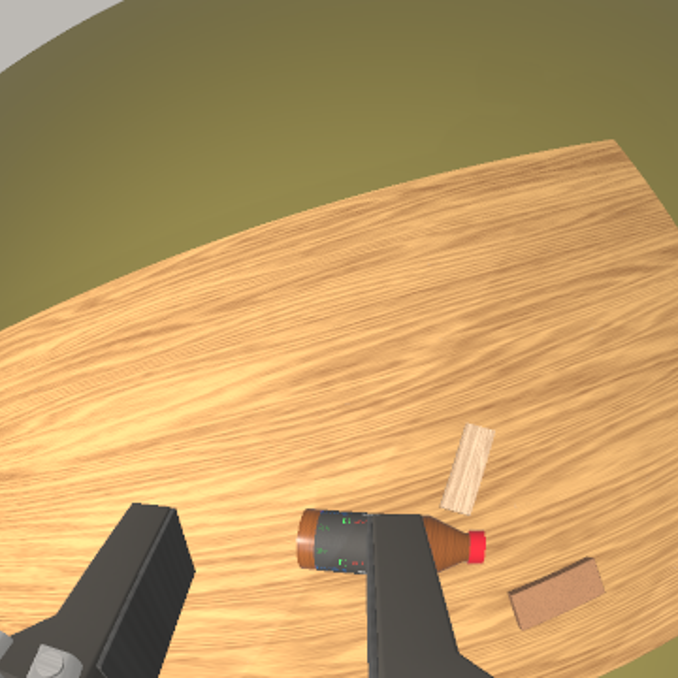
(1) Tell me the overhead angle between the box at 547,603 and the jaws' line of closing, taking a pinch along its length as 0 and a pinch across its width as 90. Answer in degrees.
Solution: 17 degrees.
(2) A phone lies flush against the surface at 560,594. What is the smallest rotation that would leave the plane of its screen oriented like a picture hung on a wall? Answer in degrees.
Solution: 90 degrees.
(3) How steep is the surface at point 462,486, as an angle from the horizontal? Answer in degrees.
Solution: 0 degrees.
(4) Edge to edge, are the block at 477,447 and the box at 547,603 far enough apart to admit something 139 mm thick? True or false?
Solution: False.
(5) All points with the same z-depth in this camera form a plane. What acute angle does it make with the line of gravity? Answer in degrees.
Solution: 65 degrees.
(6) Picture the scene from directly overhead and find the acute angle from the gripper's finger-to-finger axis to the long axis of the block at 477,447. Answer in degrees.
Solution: 70 degrees.
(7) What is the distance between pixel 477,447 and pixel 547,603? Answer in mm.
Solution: 162 mm.
